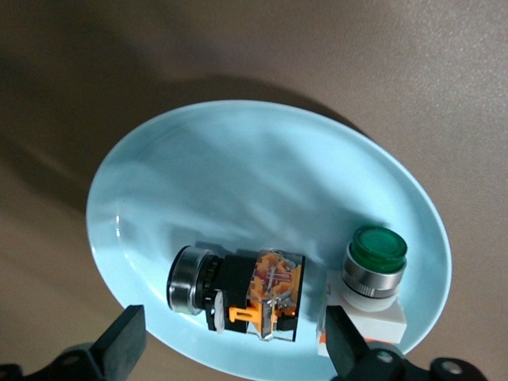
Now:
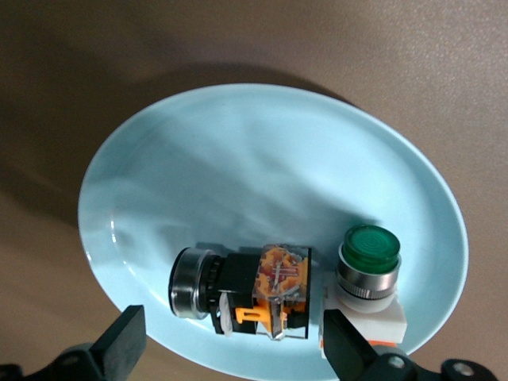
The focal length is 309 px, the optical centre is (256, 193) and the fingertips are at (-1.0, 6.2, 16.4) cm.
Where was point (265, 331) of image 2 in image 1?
[255, 331]
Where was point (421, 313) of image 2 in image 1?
[415, 315]
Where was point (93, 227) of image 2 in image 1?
[99, 220]
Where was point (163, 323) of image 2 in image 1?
[159, 316]
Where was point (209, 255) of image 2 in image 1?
[207, 254]
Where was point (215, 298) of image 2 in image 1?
[211, 296]
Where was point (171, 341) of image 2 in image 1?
[165, 334]
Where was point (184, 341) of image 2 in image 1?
[177, 335]
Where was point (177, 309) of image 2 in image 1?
[173, 303]
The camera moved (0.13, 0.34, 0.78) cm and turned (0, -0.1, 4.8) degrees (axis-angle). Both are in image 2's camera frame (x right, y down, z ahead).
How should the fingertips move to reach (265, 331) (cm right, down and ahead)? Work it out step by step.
Match in image 1: (255, 331)
Lens distortion: small
With the camera's turn undone = (255, 331) rotated by (0, 0.1, -4.8) degrees = (267, 331)
Parallax in x = 267 - 265 = 2 px, too small to triangulate
Depth ≈ 14.6 cm
Right of the camera = (x - centre x) × depth / focal length = (265 - 256) × 14.6 / 309 = 0.4 cm
Down from the camera = (y - centre y) × depth / focal length = (331 - 193) × 14.6 / 309 = 6.5 cm
Offset = (right, down, depth) - fingertips = (0.4, 6.5, 14.6) - (-1.0, 6.2, 16.4) = (1.4, 0.3, -1.8) cm
Is that point where the fingertips would close? yes
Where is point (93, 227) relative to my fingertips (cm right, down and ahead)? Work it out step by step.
Match in image 1: (99, 220)
Lens distortion: small
With the camera's turn undone = (99, 220) rotated by (0, 0.1, -4.8) degrees = (102, 233)
Parallax in x = 102 - 93 = 9 px, too small to triangulate
Depth ≈ 15.6 cm
Right of the camera = (x - centre x) × depth / focal length = (93 - 256) × 15.6 / 309 = -8.2 cm
Down from the camera = (y - centre y) × depth / focal length = (227 - 193) × 15.6 / 309 = 1.7 cm
Offset = (right, down, depth) - fingertips = (-8.2, 1.7, 15.6) - (-1.0, 6.2, 16.4) = (-7.2, -4.5, -0.8) cm
Is that point where the fingertips would close? no
